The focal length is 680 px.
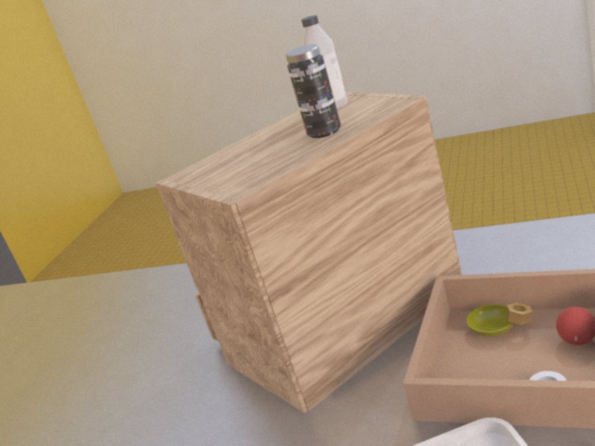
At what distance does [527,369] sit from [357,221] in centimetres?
36.4

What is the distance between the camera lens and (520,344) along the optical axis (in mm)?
1158

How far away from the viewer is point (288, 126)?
4.149ft

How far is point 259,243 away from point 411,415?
36.1 centimetres

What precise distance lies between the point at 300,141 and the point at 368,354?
1.311 feet

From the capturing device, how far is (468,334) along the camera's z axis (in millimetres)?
1221

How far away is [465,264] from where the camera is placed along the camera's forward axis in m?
1.431

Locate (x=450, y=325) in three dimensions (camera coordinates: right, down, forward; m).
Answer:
(0.282, 0.189, 1.259)

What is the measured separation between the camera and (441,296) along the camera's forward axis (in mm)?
1246

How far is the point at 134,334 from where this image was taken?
5.099ft

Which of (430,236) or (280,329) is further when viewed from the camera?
(430,236)

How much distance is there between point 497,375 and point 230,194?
0.521 m

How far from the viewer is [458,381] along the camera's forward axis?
1.013 m

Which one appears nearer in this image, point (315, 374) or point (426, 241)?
point (315, 374)

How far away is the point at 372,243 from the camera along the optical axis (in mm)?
1182

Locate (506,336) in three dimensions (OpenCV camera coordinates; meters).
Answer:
(0.364, 0.197, 1.187)

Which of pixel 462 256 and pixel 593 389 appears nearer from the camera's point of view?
pixel 593 389
